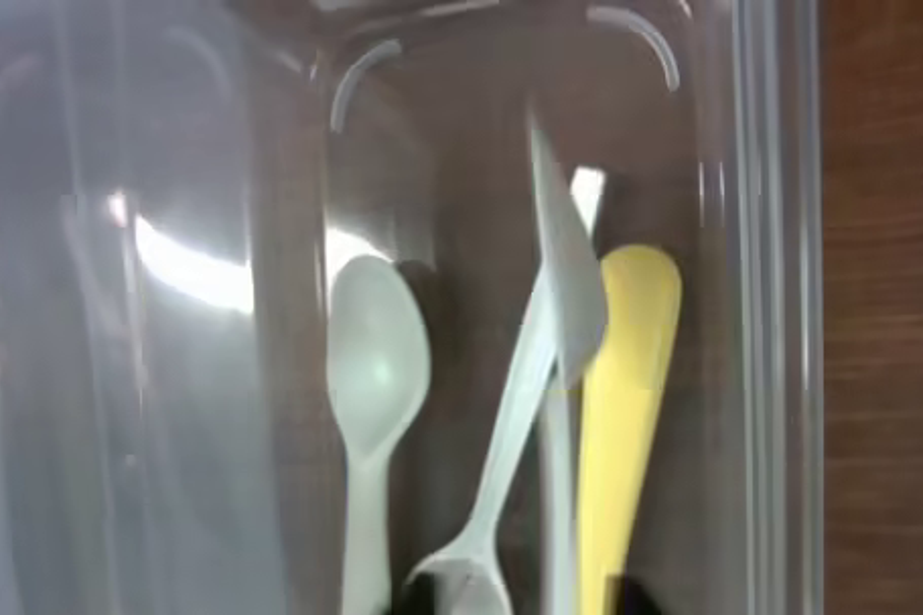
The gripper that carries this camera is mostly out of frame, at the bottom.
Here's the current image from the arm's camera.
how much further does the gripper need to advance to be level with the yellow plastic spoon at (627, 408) 7.5 centimeters
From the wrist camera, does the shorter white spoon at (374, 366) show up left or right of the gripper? Left
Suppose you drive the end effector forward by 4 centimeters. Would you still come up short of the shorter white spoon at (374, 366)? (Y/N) Y
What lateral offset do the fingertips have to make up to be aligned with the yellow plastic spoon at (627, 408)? 2.5 centimeters right
